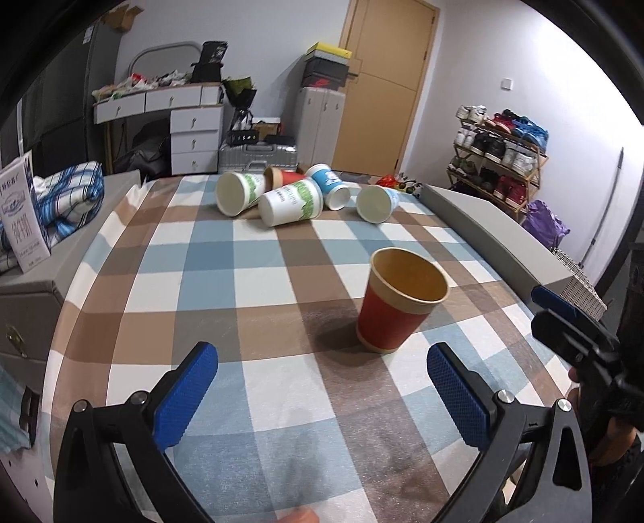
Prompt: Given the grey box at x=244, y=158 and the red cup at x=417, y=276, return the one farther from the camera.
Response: grey box

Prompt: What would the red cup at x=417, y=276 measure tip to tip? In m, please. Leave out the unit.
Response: 0.095

